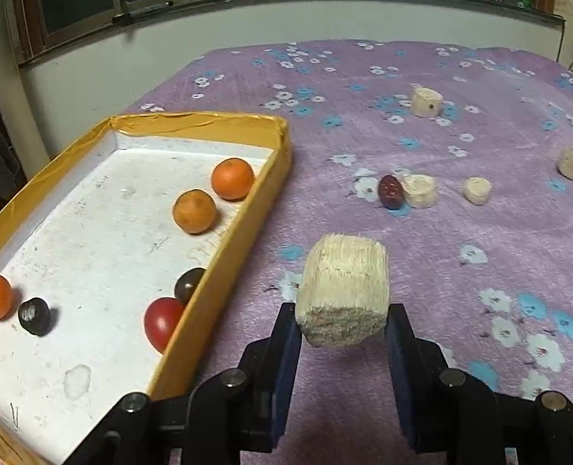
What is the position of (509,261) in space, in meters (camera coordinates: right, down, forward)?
(0.145, 0.020, 0.189)

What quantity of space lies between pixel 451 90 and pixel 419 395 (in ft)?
1.523

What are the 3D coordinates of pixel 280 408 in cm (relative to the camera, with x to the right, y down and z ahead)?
(-0.3, 4.3, 7.6)

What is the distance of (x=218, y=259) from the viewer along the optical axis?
170 millimetres

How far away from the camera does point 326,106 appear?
15.35 inches

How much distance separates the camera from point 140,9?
125.3 cm

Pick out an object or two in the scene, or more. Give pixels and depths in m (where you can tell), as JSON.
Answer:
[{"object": "red date", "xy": [391, 192], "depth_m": 0.236}, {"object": "pale corn-cob chunk", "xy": [345, 294], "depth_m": 0.105}, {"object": "red tomato", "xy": [163, 322], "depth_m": 0.159}, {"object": "yellow box", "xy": [236, 210]}]

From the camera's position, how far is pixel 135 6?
124.9cm

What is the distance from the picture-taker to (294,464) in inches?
4.95

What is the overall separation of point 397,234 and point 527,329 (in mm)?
107

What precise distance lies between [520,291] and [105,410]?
249 millimetres

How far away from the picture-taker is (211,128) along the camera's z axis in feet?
1.026

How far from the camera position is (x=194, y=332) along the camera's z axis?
0.154m

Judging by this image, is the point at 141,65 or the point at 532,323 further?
the point at 141,65

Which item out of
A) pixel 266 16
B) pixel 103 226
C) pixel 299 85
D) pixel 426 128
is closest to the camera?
pixel 103 226

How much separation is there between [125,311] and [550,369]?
24.9 cm

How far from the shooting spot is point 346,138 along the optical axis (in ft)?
1.062
